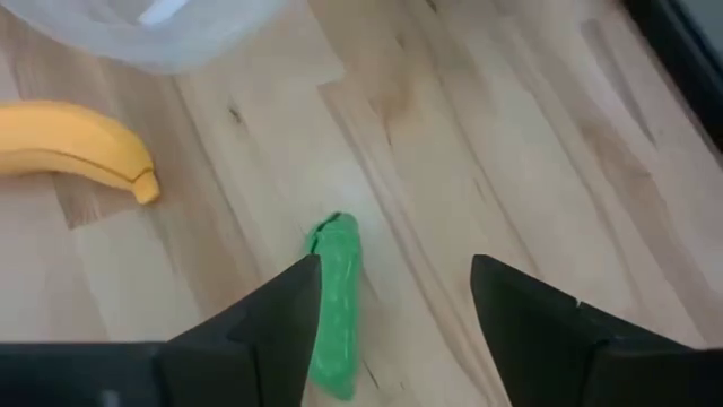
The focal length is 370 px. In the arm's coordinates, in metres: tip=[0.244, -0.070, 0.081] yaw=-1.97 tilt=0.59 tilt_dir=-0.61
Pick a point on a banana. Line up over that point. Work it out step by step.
Banana: at (59, 137)
Where the gripper would land: (362, 277)
Offset right in the picture ≈ -0.144 m
Offset up in the picture ≈ 0.063 m
Picture right, in the arm's axes = (cos(yaw), sin(yaw)) = (cos(-1.97), sin(-1.97)) = (-0.389, -0.921)
Picture up, in the arm's axes = (-sin(yaw), cos(yaw)) = (0.921, -0.389)
Move = offset right * picture right + offset up * picture up = -0.144 * (-0.389, -0.921) + 0.063 * (0.921, -0.389) = (0.114, 0.108) m
Goal = tip + move = (0.244, -0.070) + (0.114, 0.108) = (0.358, 0.038) m
Length of the move = sqrt(0.114^2 + 0.108^2) = 0.157 m
Lined up before moving (within 0.02 m)? 0.157 >= 0.02, so no
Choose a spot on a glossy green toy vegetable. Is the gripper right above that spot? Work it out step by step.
Glossy green toy vegetable: at (332, 239)
Where the gripper would land: (362, 277)
Offset right in the picture ≈ -0.015 m
Offset up in the picture ≈ 0.018 m
Picture right, in the arm's axes = (cos(yaw), sin(yaw)) = (cos(-1.97), sin(-1.97)) = (-0.389, -0.921)
Picture up, in the arm's axes = (-sin(yaw), cos(yaw)) = (0.921, -0.389)
Move = offset right * picture right + offset up * picture up = -0.015 * (-0.389, -0.921) + 0.018 * (0.921, -0.389) = (0.022, 0.007) m
Goal = tip + move = (0.244, -0.070) + (0.022, 0.007) = (0.266, -0.063) m
Length of the move = sqrt(0.022^2 + 0.007^2) = 0.023 m
Lined up (within 0.02 m)? 0.023 >= 0.02, so no
